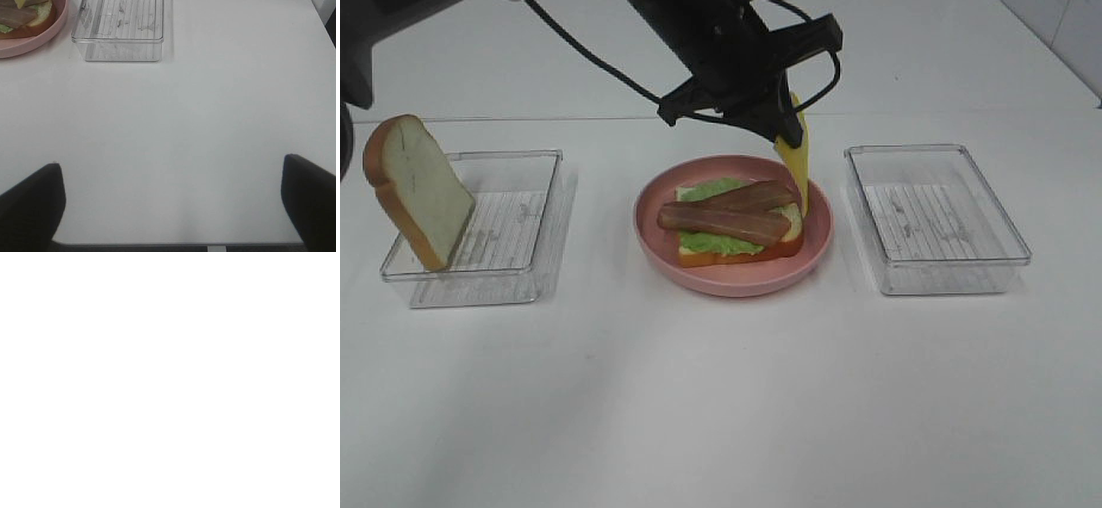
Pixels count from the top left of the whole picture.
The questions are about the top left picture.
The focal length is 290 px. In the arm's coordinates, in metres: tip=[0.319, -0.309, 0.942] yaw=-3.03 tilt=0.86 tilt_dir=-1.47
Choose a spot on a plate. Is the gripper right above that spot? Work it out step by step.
Plate: pixel (37, 40)
Spot straight below the gripper: (161, 229)
Gap right in the picture: about -0.192 m
Gap up in the picture: about 0.268 m
Picture right, in the arm's axes = (cos(yaw), sin(yaw)) = (cos(-3.03), sin(-3.03)) = (-0.994, -0.111)
Picture up, in the arm's axes = (-sin(yaw), cos(yaw)) = (0.111, -0.994)
Move = gap right * picture right + gap up * picture up = -0.192 * (-0.994, -0.111) + 0.268 * (0.111, -0.994) = (0.221, -0.245) m
Target = tip + move = (0.319, -0.309) + (0.221, -0.245) = (0.540, -0.554) m
Length of the move = sqrt(0.221^2 + (-0.245)^2) = 0.330 m
Lined up (within 0.02 m)? 0.330 >= 0.02, so no
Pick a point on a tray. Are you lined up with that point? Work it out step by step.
Tray: pixel (120, 20)
Spot straight below the gripper: (161, 229)
Gap right in the picture: about -0.075 m
Gap up in the picture: about 0.340 m
Picture right, in the arm's axes = (cos(yaw), sin(yaw)) = (cos(-3.03), sin(-3.03)) = (-0.994, -0.111)
Picture up, in the arm's axes = (-sin(yaw), cos(yaw)) = (0.111, -0.994)
Move = gap right * picture right + gap up * picture up = -0.075 * (-0.994, -0.111) + 0.340 * (0.111, -0.994) = (0.112, -0.330) m
Target = tip + move = (0.319, -0.309) + (0.112, -0.330) = (0.431, -0.639) m
Length of the move = sqrt(0.112^2 + (-0.330)^2) = 0.348 m
Lined up (within 0.02 m)? 0.348 >= 0.02, so no
